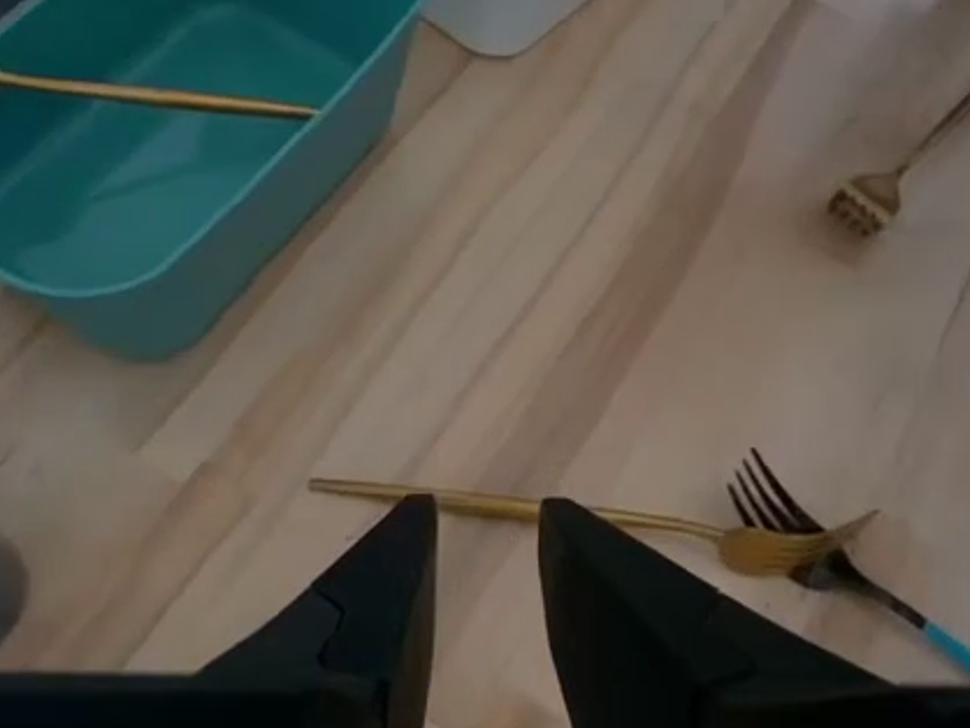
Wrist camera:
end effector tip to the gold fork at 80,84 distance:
11.4 in
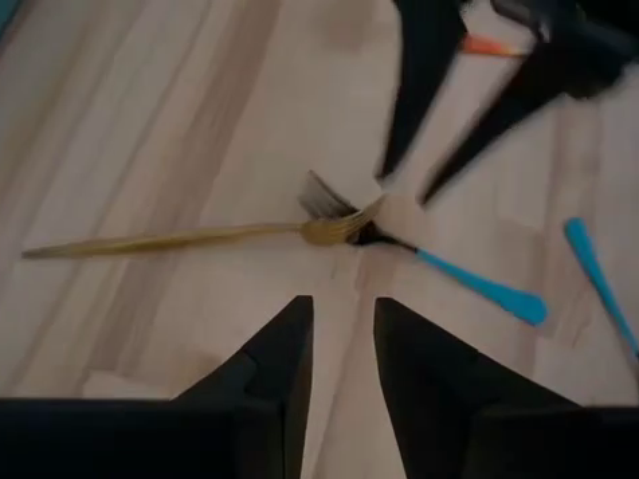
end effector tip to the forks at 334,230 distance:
7.0 in
